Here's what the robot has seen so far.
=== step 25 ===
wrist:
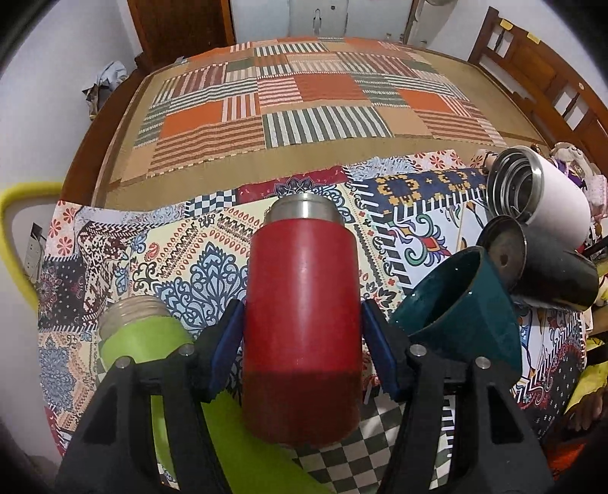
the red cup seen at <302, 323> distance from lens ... 4 in
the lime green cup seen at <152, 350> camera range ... 3 in
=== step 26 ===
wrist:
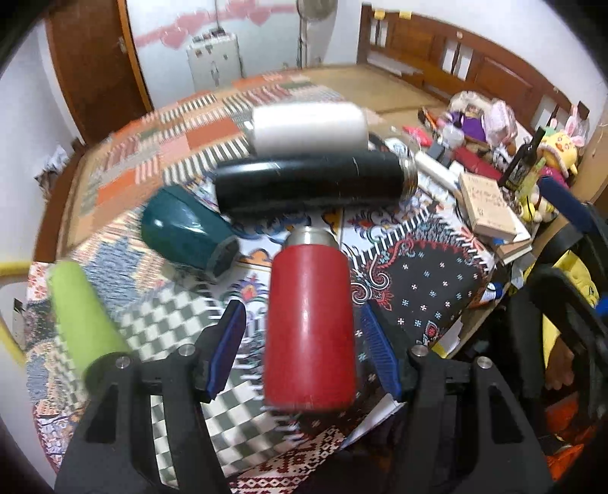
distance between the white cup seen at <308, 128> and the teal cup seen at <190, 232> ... 6 in
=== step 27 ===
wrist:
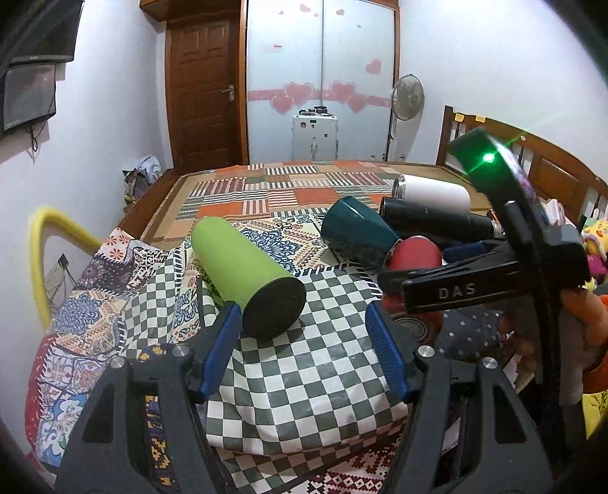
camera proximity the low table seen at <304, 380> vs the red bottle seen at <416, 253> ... The low table
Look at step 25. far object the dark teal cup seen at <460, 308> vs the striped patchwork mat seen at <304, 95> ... The striped patchwork mat
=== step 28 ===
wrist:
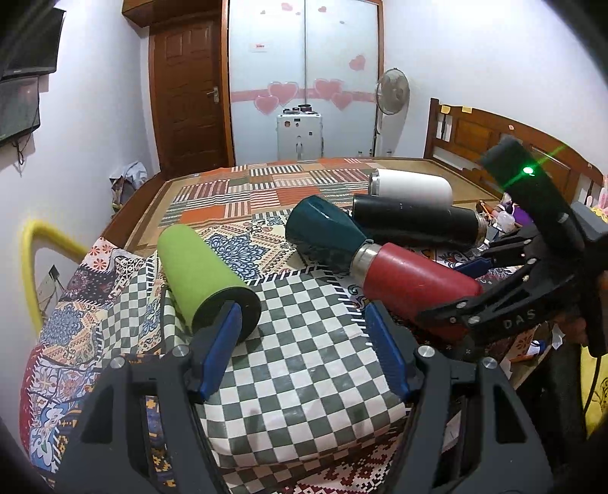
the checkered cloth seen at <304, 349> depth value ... 7 in
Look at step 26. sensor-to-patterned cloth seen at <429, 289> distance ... 8 in
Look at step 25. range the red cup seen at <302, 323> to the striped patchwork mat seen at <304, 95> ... 24 in
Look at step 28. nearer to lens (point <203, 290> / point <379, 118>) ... Point <203, 290>
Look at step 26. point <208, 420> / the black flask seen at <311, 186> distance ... 9 in
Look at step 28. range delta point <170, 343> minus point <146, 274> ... -5 in
